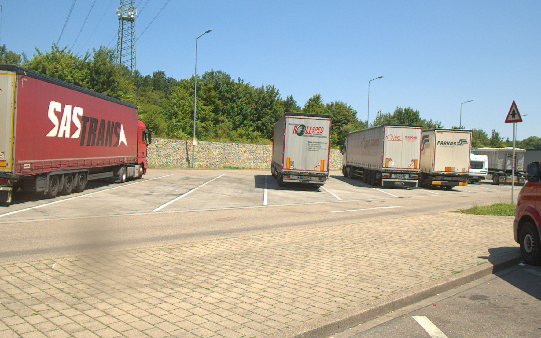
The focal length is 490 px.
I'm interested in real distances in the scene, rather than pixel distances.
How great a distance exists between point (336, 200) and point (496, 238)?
12.3 metres

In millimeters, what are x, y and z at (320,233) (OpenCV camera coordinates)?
(1002, 1244, 9907)

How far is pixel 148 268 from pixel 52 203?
11478 millimetres

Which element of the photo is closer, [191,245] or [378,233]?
[191,245]

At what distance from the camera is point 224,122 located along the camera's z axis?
177 ft

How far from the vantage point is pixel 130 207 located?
1632 centimetres

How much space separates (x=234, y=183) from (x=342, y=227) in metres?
19.4

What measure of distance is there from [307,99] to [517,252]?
63.1 metres

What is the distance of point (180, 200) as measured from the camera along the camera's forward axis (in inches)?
757

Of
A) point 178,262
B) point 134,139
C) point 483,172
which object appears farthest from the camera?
point 483,172

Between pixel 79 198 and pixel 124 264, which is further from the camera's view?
pixel 79 198

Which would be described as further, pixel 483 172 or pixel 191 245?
pixel 483 172

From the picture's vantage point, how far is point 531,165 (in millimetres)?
7619

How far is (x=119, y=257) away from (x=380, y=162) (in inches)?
1060

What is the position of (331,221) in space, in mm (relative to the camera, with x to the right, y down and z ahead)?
(1614, 1333, 13126)

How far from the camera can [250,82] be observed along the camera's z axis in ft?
194

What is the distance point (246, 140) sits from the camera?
189 ft

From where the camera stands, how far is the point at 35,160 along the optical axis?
630 inches

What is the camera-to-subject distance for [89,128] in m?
20.6

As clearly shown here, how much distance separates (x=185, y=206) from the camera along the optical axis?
17.4m

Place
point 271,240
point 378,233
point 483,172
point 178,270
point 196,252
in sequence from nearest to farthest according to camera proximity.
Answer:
1. point 178,270
2. point 196,252
3. point 271,240
4. point 378,233
5. point 483,172

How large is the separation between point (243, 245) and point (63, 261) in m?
2.89

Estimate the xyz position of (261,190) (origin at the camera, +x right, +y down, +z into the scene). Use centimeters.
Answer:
(-46, 106, 2563)
